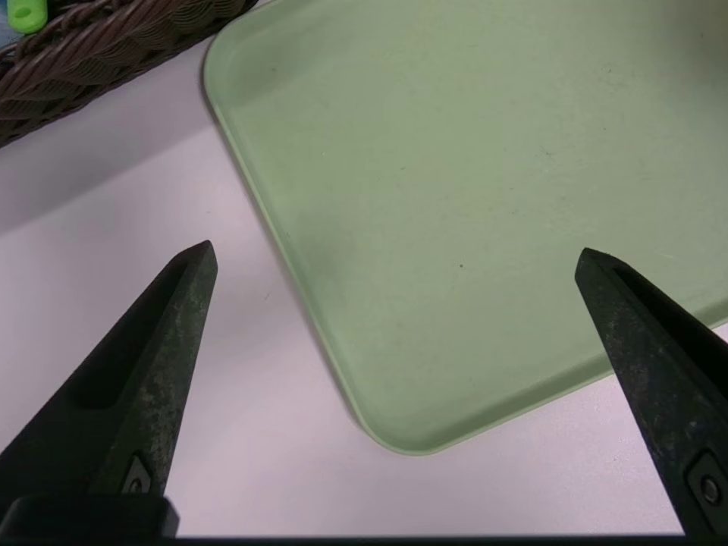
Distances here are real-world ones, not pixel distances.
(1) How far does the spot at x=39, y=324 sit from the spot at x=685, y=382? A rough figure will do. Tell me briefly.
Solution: Best guess: 33 cm.
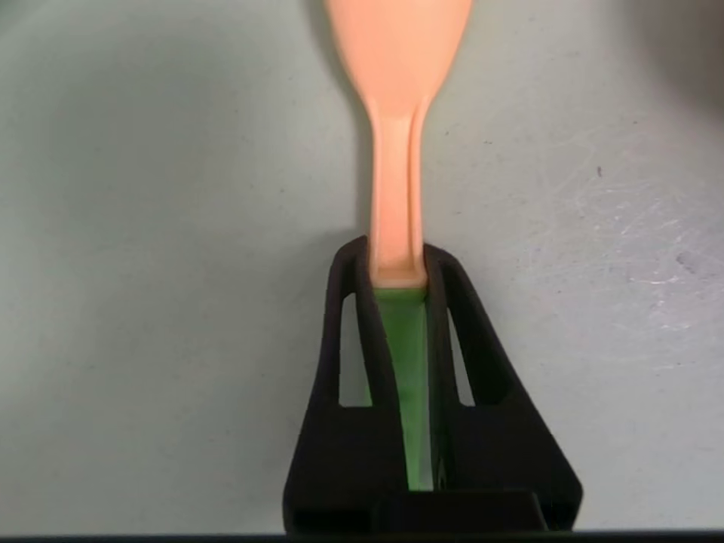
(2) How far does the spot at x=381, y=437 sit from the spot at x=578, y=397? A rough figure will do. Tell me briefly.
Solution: Best guess: 7 cm.
